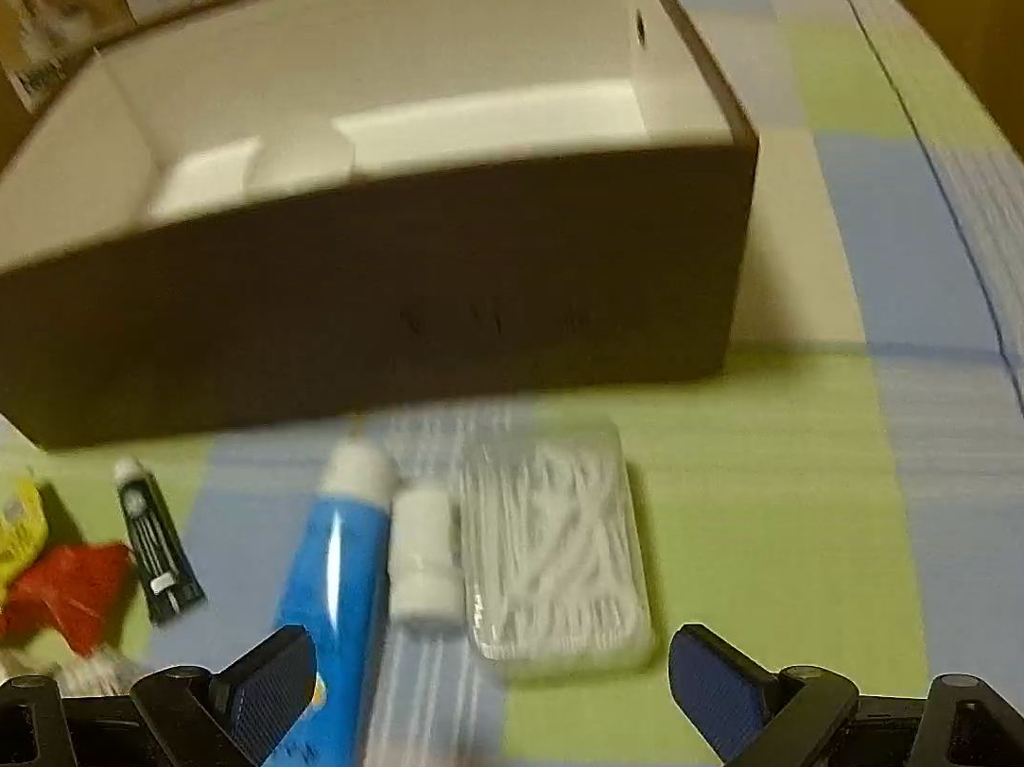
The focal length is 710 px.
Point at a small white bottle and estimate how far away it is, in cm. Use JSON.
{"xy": [425, 554], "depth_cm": 23.9}
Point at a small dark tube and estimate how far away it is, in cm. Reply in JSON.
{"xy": [157, 540], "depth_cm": 27.4}
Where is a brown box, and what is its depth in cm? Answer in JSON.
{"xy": [391, 314], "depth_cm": 24.7}
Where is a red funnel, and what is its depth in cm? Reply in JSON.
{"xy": [65, 592], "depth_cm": 24.7}
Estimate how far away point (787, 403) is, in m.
0.275
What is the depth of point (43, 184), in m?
0.319
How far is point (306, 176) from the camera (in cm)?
36.4
